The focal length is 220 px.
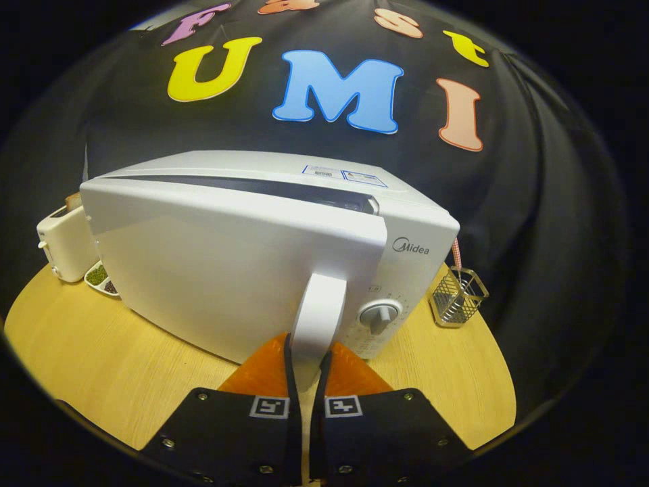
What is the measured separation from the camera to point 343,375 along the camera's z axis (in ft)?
0.286

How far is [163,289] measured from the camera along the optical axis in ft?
0.520

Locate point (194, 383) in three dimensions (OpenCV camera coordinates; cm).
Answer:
(-15.4, 19.4, 18.0)

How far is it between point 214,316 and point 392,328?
17.7cm

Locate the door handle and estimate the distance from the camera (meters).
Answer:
(318,318), 0.100 meters

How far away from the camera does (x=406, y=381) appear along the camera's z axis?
0.796ft

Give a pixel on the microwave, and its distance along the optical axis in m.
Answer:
[247,257], 0.117 m

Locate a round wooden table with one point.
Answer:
(91,352)

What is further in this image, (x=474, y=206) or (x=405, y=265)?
(x=474, y=206)

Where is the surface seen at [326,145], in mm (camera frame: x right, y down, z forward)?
(9, -305, 546)

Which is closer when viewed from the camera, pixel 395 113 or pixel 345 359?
pixel 345 359

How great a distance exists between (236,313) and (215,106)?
650 mm

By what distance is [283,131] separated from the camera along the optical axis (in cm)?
52.4

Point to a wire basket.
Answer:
(458, 296)

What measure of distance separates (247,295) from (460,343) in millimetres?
397

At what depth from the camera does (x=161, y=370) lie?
177 millimetres

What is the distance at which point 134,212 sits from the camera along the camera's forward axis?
11.6 centimetres

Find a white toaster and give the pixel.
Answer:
(64, 247)

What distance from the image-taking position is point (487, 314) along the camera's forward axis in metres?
0.575

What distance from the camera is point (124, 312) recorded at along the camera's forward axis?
23.6 centimetres

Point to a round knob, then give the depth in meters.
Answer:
(380, 315), 0.184 meters

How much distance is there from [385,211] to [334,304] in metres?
0.077

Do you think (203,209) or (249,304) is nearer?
(203,209)
